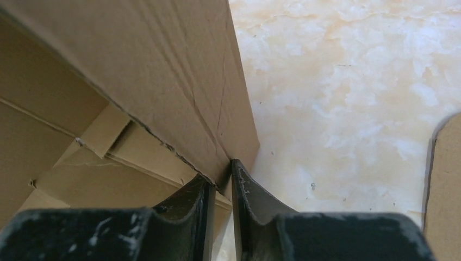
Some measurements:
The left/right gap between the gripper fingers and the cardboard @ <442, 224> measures 156 mm to the right.
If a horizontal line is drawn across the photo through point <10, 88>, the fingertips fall below it.
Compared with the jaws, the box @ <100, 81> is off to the left.
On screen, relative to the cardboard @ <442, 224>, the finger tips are higher.
